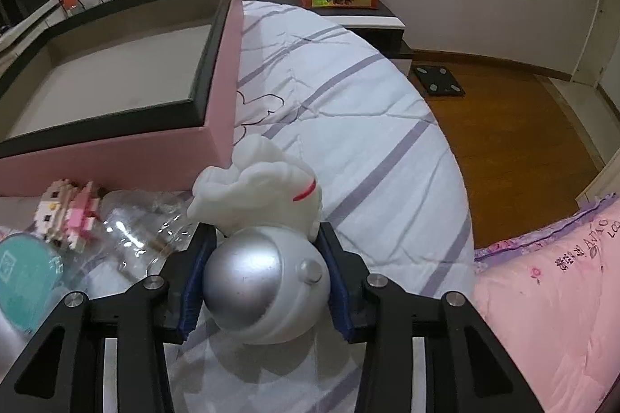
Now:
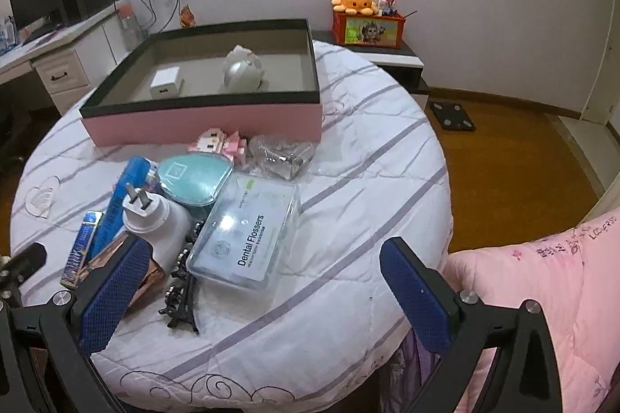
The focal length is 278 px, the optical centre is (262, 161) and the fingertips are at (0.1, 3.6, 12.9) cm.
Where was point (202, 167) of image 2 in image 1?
[29, 265]
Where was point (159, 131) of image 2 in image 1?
[21, 181]
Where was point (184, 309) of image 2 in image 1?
out of view
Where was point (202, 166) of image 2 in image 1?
[28, 263]
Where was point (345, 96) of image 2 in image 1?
[287, 83]
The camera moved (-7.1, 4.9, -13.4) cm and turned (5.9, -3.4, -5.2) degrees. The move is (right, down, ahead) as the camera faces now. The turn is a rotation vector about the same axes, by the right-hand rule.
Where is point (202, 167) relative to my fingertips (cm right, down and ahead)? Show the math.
Same point in image 1: (29, 265)
Lens distortion: too large to triangulate
Estimated depth ≈ 23.3 cm
Right of the camera = (x - centre x) * depth / focal length = (202 - 262) * 23.3 / 278 = -5.0 cm
Down from the camera = (y - centre y) * depth / focal length = (167 - 161) * 23.3 / 278 = 0.5 cm
From the fingertips = (right, down, depth) - fingertips = (-5.0, 0.5, 23.3) - (0.1, 3.6, 12.9) = (-5.1, -3.1, 10.4) cm
Would closing now pinch that exact spot? no
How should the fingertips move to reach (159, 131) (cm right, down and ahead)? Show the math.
Same point in image 1: (21, 181)
Lens distortion: too large to triangulate
Estimated depth ≈ 29.0 cm
Right of the camera ≈ -11.4 cm
Down from the camera ≈ -3.2 cm
From the fingertips = (right, down, depth) - fingertips = (-11.4, -3.2, 29.0) - (0.1, 3.6, 12.9) = (-11.5, -6.8, 16.1) cm
Would closing now pinch that exact spot? no
